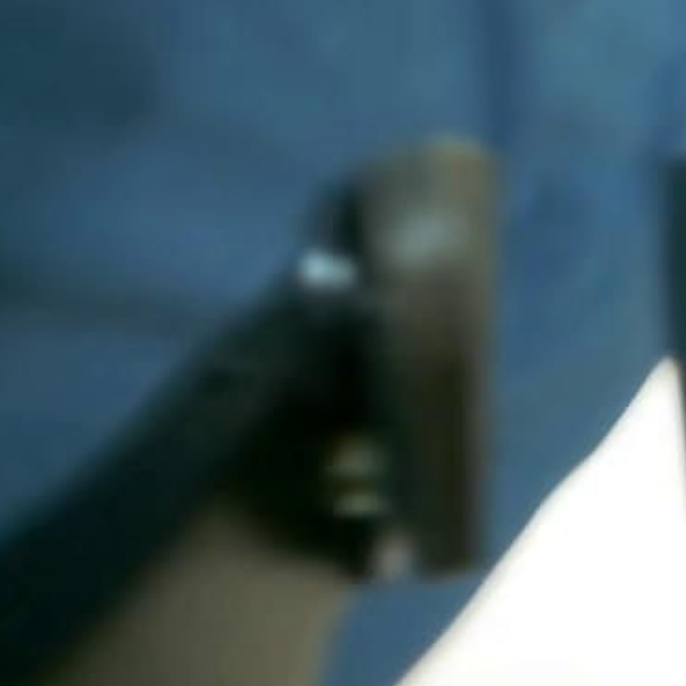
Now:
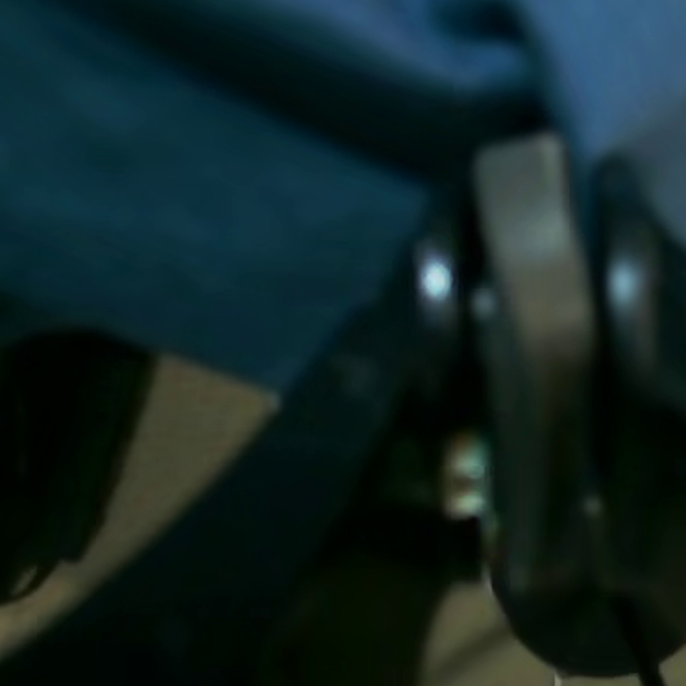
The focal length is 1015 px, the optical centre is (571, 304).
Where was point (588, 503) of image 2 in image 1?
on the gripper
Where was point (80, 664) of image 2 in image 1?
on the gripper
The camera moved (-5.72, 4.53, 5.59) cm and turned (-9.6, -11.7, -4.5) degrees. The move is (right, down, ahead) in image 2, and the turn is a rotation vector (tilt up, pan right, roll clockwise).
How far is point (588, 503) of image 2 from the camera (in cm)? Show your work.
Same point in image 1: it moves with the camera, so can't triangulate
Depth: about 10.0 cm
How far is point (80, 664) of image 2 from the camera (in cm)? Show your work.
Same point in image 1: it moves with the camera, so can't triangulate
Depth: about 5.6 cm
